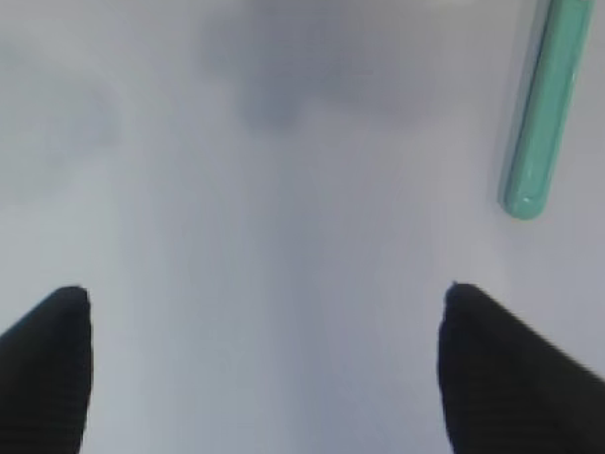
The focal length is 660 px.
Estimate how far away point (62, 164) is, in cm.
25.6
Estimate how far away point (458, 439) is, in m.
0.111
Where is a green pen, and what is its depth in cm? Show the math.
Pixel: (570, 10)
Edge pixels: (539, 61), (578, 70)
Size in the image = sqrt((578 - 539)^2 + (70 - 61)^2) = 40 px
Actual size ≈ 1.6 cm
Distance from the camera = focal length * actual size / size in the image = 660 * 1.6 / 40 = 26.4 cm
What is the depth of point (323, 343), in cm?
26.9
